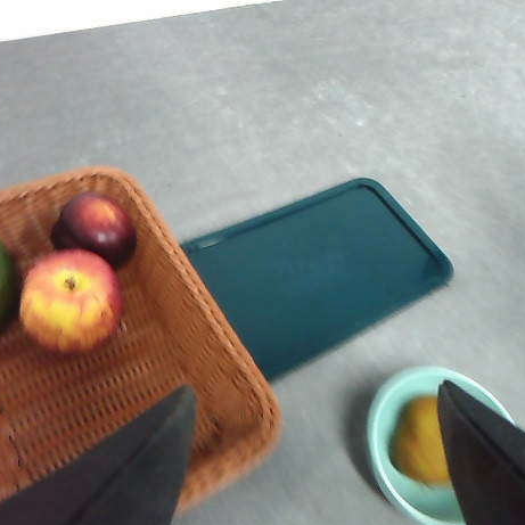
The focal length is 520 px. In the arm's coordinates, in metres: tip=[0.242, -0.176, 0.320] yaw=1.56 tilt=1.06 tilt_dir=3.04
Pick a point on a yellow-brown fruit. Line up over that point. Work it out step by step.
Yellow-brown fruit: pixel (423, 439)
Where the gripper would land: below the image
Offset right in the image ≈ 0.122 m
Offset up in the image ≈ 0.100 m
Image right, in the arm's axes = (cos(yaw), sin(yaw)) = (cos(1.56), sin(1.56)) = (0.011, 1.000)
Image up, in the arm's axes = (-sin(yaw), cos(yaw)) = (-1.000, 0.011)
Move = offset right × image right + offset up × image up = 0.122 × (0.011, 1.000) + 0.100 × (-1.000, 0.011) = (-0.099, 0.123) m
Goal = tip + move = (0.242, -0.176) + (-0.099, 0.123) = (0.143, -0.053) m
Distance to move = √((-0.099)² + 0.123²) = 0.158 m
Lined up already (within 0.02 m)? 0.158 ≥ 0.02, so no
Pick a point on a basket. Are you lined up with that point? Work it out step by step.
Basket: pixel (83, 398)
Where the gripper would land: below the image
Offset right in the image ≈ -0.135 m
Offset up in the image ≈ 0.123 m
Image right, in the arm's axes = (cos(yaw), sin(yaw)) = (cos(1.56), sin(1.56)) = (0.011, 1.000)
Image up, in the arm's axes = (-sin(yaw), cos(yaw)) = (-1.000, 0.011)
Move = offset right × image right + offset up × image up = -0.135 × (0.011, 1.000) + 0.123 × (-1.000, 0.011) = (-0.124, -0.134) m
Goal = tip + move = (0.242, -0.176) + (-0.124, -0.134) = (0.118, -0.310) m
Distance to move = √((-0.124)² + (-0.134)²) = 0.183 m
Lined up (within 0.02 m)? 0.183 ≥ 0.02, so no
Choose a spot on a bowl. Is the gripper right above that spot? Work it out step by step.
Bowl: pixel (379, 423)
Where the gripper would land: below the image
Offset right in the image ≈ 0.095 m
Offset up in the image ≈ 0.120 m
Image right, in the arm's axes = (cos(yaw), sin(yaw)) = (cos(1.56), sin(1.56)) = (0.011, 1.000)
Image up, in the arm's axes = (-sin(yaw), cos(yaw)) = (-1.000, 0.011)
Move = offset right × image right + offset up × image up = 0.095 × (0.011, 1.000) + 0.120 × (-1.000, 0.011) = (-0.119, 0.096) m
Goal = tip + move = (0.242, -0.176) + (-0.119, 0.096) = (0.123, -0.080) m
Distance to move = √((-0.119)² + 0.096²) = 0.153 m
Lined up (within 0.02 m)? 0.153 ≥ 0.02, so no
